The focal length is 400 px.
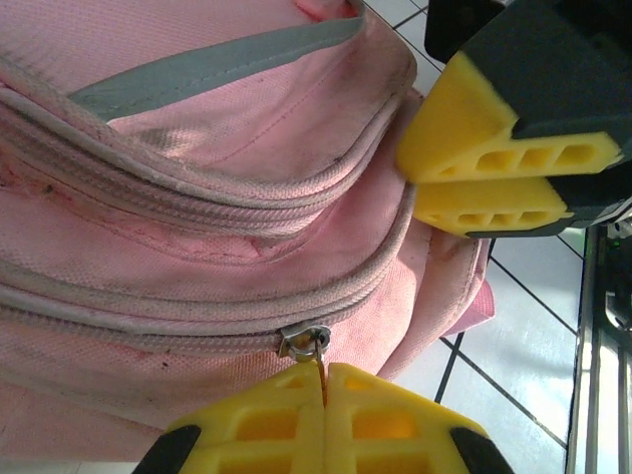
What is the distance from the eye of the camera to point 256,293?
0.096 m

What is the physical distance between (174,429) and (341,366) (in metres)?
0.038

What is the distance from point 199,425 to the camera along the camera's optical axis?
0.212 ft

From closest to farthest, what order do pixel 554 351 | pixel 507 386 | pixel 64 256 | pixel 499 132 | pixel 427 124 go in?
pixel 64 256 < pixel 499 132 < pixel 427 124 < pixel 507 386 < pixel 554 351

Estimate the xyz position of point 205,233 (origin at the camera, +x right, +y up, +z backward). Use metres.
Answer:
(-0.027, 0.001, -0.095)

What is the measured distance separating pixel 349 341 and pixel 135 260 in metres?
0.064

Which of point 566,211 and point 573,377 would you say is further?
point 573,377

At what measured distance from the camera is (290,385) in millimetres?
80

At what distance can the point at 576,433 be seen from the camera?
264 millimetres

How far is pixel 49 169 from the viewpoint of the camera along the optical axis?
0.264ft

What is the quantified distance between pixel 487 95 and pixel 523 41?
1.8 centimetres

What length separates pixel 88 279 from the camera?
8.3 centimetres

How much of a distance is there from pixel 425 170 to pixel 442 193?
0.021 meters

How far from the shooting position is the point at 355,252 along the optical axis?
0.113m

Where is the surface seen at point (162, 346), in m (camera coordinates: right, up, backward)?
(-0.035, -0.025, -0.089)

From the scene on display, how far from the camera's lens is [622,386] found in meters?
0.313

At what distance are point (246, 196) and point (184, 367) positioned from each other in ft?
0.140

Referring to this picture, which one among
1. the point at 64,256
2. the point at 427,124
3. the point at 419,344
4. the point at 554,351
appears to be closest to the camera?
the point at 64,256

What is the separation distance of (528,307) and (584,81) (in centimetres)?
24.5

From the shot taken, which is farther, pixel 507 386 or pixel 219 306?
pixel 507 386

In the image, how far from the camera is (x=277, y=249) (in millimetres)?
106

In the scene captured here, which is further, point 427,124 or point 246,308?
point 427,124

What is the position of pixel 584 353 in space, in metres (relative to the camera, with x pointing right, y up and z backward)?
(0.213, -0.092, -0.311)
